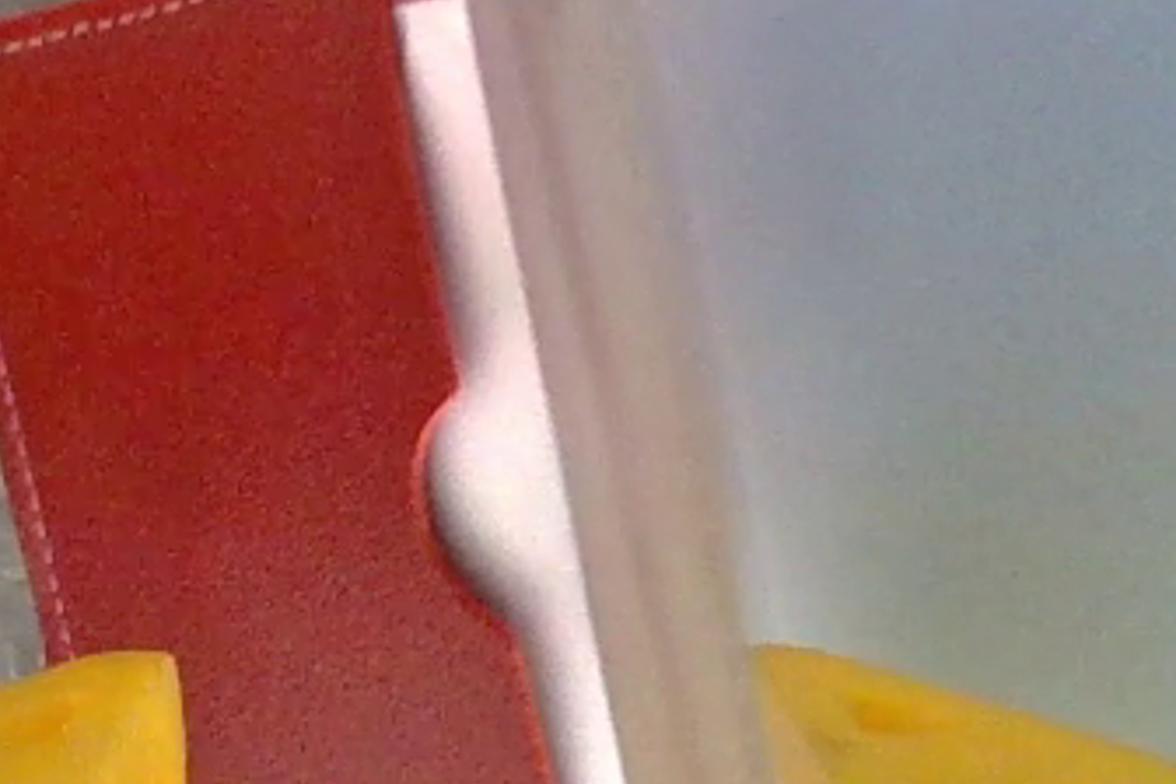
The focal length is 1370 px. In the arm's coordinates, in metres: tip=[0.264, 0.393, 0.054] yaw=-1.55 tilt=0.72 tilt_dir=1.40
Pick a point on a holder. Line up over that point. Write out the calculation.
Holder: pixel (225, 414)
Going straight down, the gripper lands at: (653, 552)
Error right in the image: about -0.044 m
Error up in the image: about 0.001 m
Image right, in the arm's axes = (cos(yaw), sin(yaw)) = (cos(-1.55), sin(-1.55)) = (0.021, -1.000)
Image up, in the arm's axes = (-sin(yaw), cos(yaw)) = (1.000, 0.021)
Move = error right * image right + error up * image up = -0.044 * (0.021, -1.000) + 0.001 * (1.000, 0.021) = (0.000, 0.044) m
Target = tip + move = (0.264, 0.393) + (0.000, 0.044) = (0.264, 0.437) m
Distance to move = sqrt(0.000^2 + 0.044^2) = 0.044 m
Lined up already (within 0.02 m)? 0.044 >= 0.02, so no
